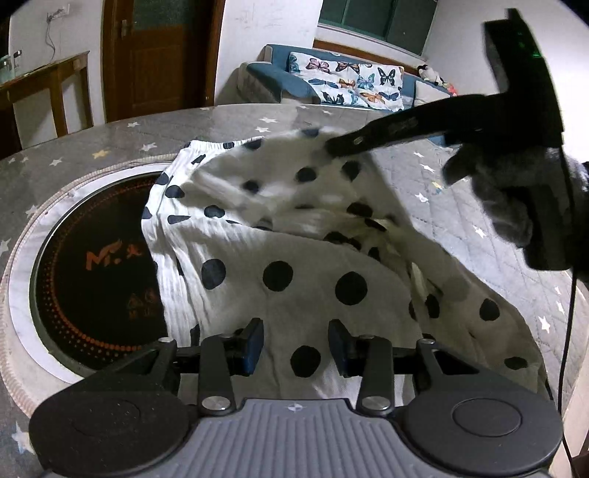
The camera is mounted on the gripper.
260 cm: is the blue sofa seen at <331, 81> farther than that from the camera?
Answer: no
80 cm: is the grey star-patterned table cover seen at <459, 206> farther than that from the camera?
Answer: no
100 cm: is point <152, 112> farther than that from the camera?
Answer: yes
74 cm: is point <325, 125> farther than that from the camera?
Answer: no
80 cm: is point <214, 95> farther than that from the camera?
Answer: yes
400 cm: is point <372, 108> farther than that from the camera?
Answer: no
